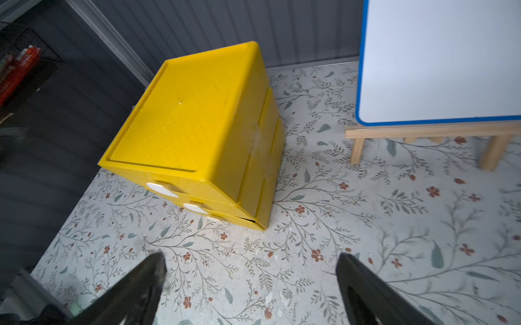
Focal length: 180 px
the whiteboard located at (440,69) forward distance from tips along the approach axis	18.5 centimetres
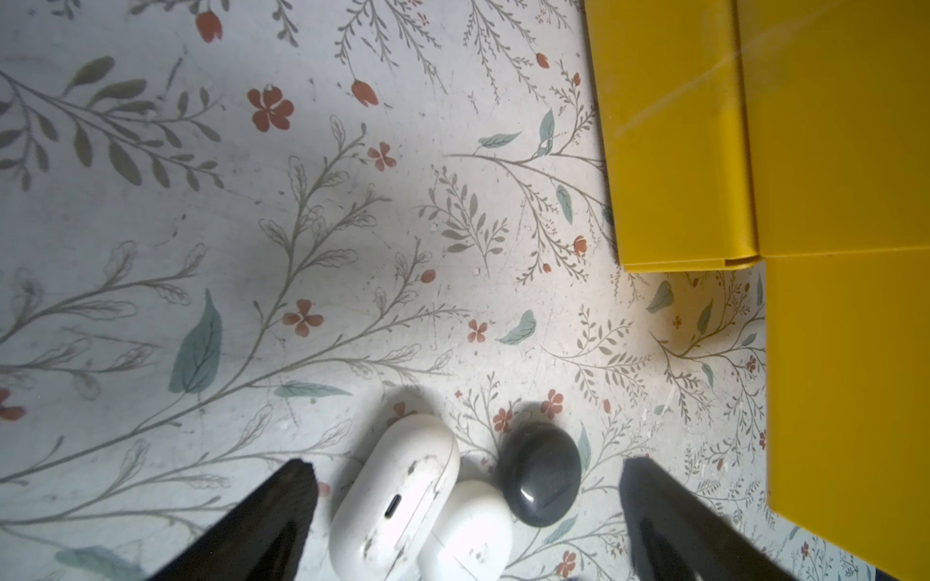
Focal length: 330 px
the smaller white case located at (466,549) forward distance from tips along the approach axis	2.0 centimetres
